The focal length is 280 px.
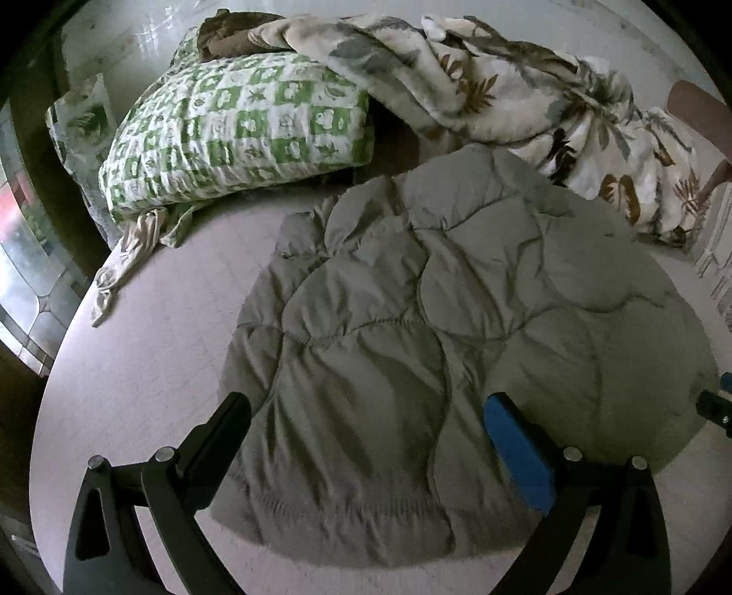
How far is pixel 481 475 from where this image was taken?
0.333 feet

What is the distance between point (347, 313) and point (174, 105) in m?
0.410

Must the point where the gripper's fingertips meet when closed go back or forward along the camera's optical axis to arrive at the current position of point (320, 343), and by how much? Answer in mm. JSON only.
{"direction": "forward", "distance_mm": 28}

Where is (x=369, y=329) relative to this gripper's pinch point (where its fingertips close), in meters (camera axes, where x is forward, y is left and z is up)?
(0.024, -0.002, 0.026)

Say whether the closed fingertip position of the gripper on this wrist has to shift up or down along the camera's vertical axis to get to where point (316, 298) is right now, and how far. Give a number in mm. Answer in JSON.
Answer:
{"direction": "up", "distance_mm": 44}

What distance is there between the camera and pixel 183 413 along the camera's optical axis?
0.183 metres

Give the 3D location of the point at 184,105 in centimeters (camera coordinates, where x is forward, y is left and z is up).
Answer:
(24.6, 24.8, 28.2)

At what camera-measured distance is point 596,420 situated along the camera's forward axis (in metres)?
0.097

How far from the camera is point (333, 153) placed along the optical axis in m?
0.277

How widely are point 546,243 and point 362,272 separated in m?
0.125

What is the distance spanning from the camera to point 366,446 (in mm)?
116

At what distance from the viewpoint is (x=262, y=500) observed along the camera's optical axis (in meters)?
0.105

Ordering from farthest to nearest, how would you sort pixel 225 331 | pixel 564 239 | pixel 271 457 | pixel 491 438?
pixel 225 331 > pixel 564 239 > pixel 271 457 > pixel 491 438

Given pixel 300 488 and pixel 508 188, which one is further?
pixel 508 188

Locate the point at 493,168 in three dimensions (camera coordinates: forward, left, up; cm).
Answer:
(18.2, -9.9, 11.2)

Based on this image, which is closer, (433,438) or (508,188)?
(433,438)

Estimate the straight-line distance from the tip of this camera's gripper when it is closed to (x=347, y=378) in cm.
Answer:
1.2

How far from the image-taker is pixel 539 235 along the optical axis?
157 millimetres

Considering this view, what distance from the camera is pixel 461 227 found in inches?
7.39

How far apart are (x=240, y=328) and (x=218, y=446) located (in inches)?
4.42

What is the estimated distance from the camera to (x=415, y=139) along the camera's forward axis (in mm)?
321

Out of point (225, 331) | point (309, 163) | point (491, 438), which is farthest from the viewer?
point (309, 163)

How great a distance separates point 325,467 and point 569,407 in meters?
0.119

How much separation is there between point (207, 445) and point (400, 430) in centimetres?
8.0

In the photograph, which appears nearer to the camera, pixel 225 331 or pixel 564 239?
pixel 564 239

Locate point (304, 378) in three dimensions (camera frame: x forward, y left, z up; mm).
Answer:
(143, 32, -35)

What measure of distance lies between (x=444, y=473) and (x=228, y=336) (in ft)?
0.698
